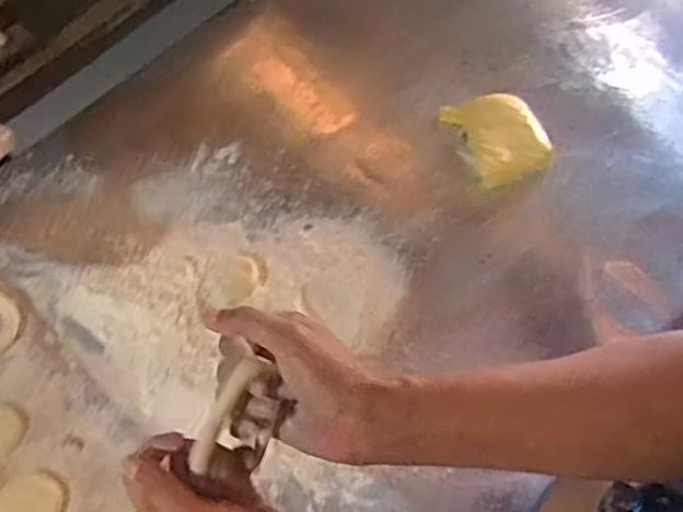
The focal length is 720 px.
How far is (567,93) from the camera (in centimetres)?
85.1

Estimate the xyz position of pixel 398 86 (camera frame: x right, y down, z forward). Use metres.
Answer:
(0.068, -0.201, 0.854)

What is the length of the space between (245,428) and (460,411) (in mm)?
144

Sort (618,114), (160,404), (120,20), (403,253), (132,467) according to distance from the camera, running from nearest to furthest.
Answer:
(132,467), (160,404), (403,253), (618,114), (120,20)

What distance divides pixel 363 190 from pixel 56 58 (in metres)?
1.455

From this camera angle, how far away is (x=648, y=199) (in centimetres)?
78.3

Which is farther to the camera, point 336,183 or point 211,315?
point 336,183

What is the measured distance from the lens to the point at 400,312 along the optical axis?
722mm

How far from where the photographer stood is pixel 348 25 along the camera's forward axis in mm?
884

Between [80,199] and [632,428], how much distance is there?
578mm

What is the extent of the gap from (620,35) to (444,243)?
37.6 cm

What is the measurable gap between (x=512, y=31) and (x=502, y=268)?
0.320 m

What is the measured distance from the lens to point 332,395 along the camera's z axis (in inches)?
18.30

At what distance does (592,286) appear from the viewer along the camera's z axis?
0.748 m

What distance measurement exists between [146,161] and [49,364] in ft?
0.810

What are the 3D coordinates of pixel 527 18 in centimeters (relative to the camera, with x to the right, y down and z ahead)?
(23.0, -29.5, 89.1)

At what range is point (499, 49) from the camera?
86.9 cm

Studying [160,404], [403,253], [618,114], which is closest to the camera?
[160,404]

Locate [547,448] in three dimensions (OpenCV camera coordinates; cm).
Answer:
(13.4, 12.5, 46.7)

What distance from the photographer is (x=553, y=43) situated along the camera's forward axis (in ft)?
2.885

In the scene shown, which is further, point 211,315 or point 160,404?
point 160,404

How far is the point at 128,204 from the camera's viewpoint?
2.508 ft
